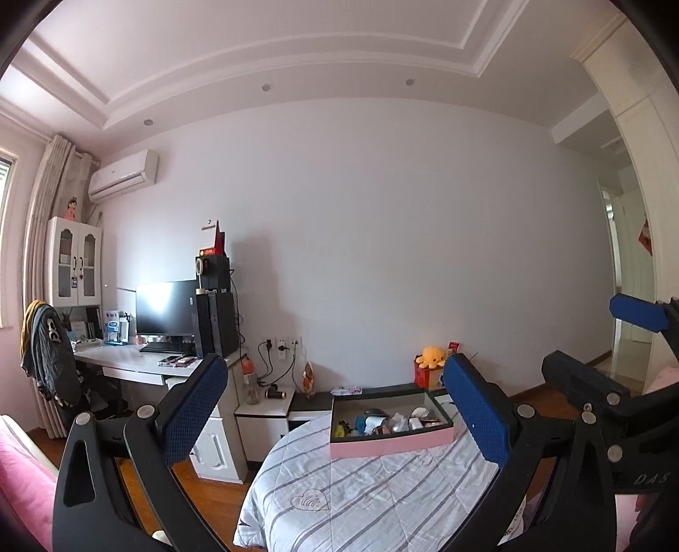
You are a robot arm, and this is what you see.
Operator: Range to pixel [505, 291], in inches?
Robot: 65.4 in.
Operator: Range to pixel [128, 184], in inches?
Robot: 62.1 in.
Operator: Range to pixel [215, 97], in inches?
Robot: 58.9 in.
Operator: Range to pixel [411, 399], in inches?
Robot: 27.3 in.
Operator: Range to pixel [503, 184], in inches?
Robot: 67.6 in.
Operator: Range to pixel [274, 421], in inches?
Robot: 47.9 in.
